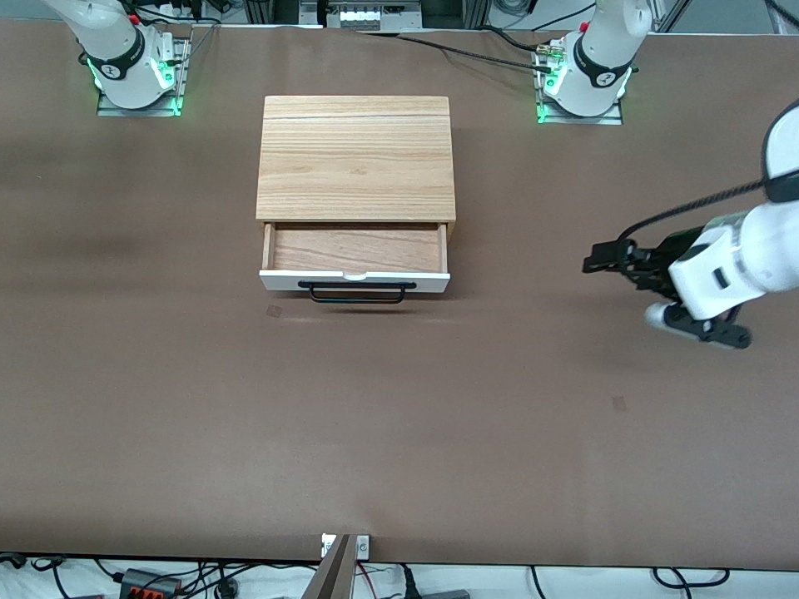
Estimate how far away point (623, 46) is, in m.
1.075
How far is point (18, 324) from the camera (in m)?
1.101
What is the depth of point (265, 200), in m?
0.949
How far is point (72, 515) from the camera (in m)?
0.980
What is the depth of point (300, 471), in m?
1.007
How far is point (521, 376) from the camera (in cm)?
106.6
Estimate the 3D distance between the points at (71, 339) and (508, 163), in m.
1.002
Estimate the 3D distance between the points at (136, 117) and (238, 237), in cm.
40.3
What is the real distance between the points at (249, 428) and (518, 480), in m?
0.513
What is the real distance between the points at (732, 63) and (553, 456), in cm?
106.2
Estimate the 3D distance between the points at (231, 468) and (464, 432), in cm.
44.3
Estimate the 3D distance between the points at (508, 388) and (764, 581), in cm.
53.7
